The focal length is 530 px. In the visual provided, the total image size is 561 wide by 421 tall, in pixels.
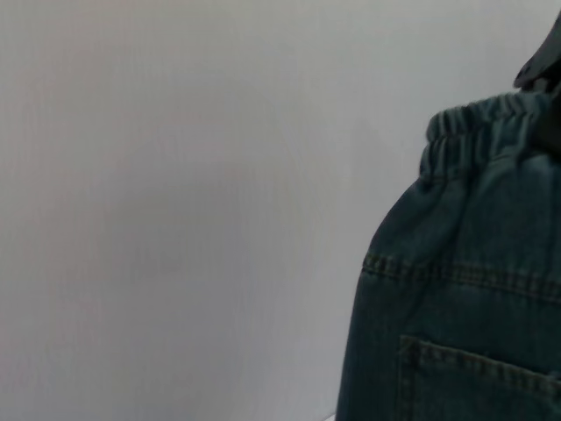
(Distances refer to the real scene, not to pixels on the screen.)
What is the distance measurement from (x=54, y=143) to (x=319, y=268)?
265 millimetres

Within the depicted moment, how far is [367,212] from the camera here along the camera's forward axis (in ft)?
1.782

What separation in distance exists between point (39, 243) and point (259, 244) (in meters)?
0.178

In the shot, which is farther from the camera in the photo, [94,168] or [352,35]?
[352,35]

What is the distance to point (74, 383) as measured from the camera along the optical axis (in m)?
0.337

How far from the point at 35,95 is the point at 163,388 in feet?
0.700

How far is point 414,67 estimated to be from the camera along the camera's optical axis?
57.7 centimetres

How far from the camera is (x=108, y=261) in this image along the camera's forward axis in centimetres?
34.9

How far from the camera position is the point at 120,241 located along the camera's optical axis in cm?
35.4

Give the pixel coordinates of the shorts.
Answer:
(482, 127)

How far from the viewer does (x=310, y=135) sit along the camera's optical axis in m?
0.478

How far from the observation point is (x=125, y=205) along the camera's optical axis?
1.163 feet

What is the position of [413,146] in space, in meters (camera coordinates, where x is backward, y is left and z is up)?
(-0.589, -0.152, 0.073)

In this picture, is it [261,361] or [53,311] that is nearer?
[53,311]

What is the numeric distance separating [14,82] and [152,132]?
3.56 inches

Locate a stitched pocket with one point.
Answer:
[478,386]

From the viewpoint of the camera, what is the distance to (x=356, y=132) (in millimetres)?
520

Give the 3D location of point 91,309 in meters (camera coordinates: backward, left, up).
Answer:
(-0.343, 0.117, -0.062)
